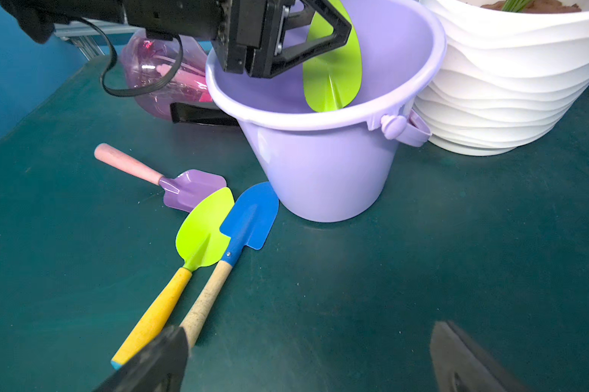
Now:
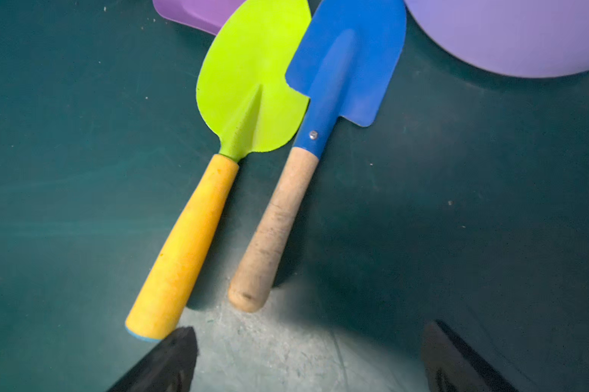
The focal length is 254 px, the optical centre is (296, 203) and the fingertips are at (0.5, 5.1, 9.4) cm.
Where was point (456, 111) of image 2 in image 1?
[301, 239]
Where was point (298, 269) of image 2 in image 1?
[217, 331]
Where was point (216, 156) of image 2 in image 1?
[180, 268]
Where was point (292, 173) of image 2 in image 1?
[215, 273]
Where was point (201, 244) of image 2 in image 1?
[163, 314]
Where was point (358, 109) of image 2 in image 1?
[254, 241]
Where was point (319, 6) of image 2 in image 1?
[239, 197]
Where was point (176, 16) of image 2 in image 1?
[173, 205]
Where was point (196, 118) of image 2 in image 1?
[174, 251]
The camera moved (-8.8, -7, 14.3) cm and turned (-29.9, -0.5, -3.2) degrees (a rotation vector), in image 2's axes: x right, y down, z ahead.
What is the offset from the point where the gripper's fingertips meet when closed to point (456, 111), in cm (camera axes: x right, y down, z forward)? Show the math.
Match in image 1: (301, 239)
Lens distortion: small
Corrected for the turn = (301, 239) rotated by (29.9, 0.5, 3.2) degrees = (305, 102)
Shift in x = 305 - 456 = -151 px
Pixels from centre = 305 - 296 = 9 px
Depth = (focal length * move right - pixels from centre * move ahead) / shift = (254 * (-8.8) - 9 * 14.3) / (-151) = (-2235.2 - 128.7) / (-151) = -2363.9 / (-151) = 15.7 cm
Right of the camera: about 9.9 cm
Down from the camera: about -5.3 cm
Offset = (right, down, depth) - fingertips = (9.9, -5.3, 15.7) - (0.5, 5.1, 9.4) = (9.4, -10.4, 6.3) cm
Would the fingertips close on that exact spot? no
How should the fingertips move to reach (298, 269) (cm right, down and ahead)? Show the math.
Match in image 1: (217, 331)
Lens distortion: small, but non-square pixels can throw off triangulation
Estimated depth: about 15.9 cm
Right of the camera: about 0.1 cm
Down from the camera: about 3.9 cm
Offset = (right, down, depth) - fingertips = (0.1, 3.9, 15.9) - (0.5, 5.1, 9.4) = (-0.4, -1.2, 6.5) cm
Would the fingertips close on that exact spot? no
